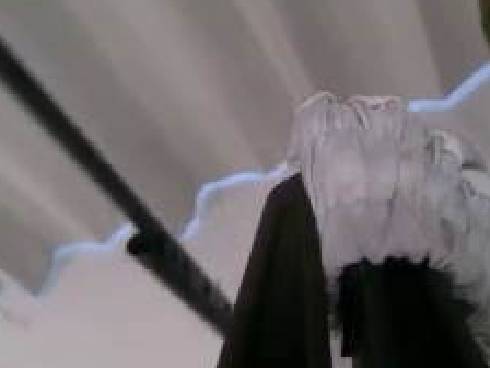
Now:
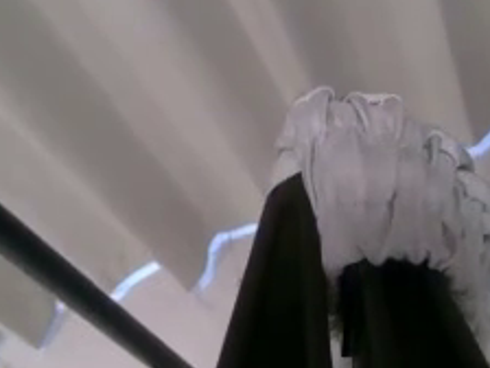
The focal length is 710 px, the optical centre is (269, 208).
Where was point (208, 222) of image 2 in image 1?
[196, 174]
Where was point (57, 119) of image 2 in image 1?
[54, 64]
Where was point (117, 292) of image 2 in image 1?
[109, 243]
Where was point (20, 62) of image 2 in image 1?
[20, 8]
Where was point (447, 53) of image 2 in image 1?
[415, 7]
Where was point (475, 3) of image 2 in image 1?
out of view
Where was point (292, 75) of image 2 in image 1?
[271, 26]
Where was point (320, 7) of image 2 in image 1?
out of view
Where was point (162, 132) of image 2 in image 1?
[152, 81]
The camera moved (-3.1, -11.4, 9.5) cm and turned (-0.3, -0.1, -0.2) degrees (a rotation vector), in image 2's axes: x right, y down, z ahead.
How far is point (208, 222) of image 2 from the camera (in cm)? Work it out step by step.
Same point in image 1: (196, 174)
Lens distortion: small
Without the rotation = (196, 174) rotated by (0.3, 0.1, 0.2) degrees = (197, 170)
Shift in y = 170 - 222 = -52 px
Pixels from centre = 170 - 208 = -38 px
Depth = (focal length × move down - pixels from centre × move ahead) / shift = (710 × (-11.4) - (-38) × 9.5) / (-52) = (-8094 - (-361)) / (-52) = -7733 / (-52) = 148.7 cm
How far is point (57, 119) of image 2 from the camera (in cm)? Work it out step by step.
Same point in image 1: (54, 64)
Lens distortion: small
Without the rotation = (54, 64) rotated by (0.3, 0.1, 0.2) degrees = (56, 59)
Shift in y = 59 - 119 = -60 px
Pixels from centre = 59 - 208 = -149 px
Depth = (focal length × move down - pixels from centre × move ahead) / shift = (710 × (-11.4) - (-149) × 9.5) / (-60) = (-8094 - (-1415.5)) / (-60) = -6678.5 / (-60) = 111.3 cm
